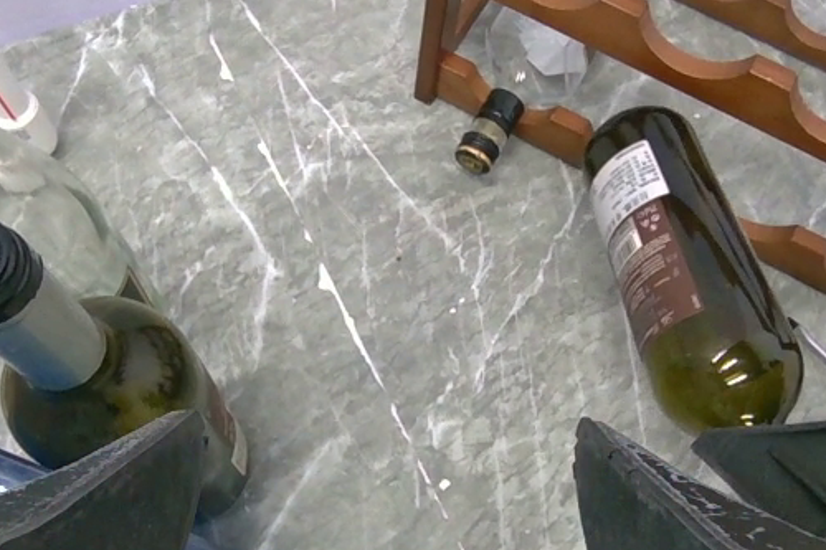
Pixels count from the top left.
Q: With the gripper camera view in mind, would the brown label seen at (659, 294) be wider than 1.6 cm? Return a boolean.
A: true
Q: Left or right: in which direction does the brown label need to move to be horizontally centred, with the camera kept still?
A: left
Q: How should the brown label seen at (659, 294) be displaced, using the camera's left/right, up/down and forward/back directions, so that it sits where the bottle seen at (714, 334) is?
A: right: 1.8 cm; down: 2.1 cm; back: 2.5 cm
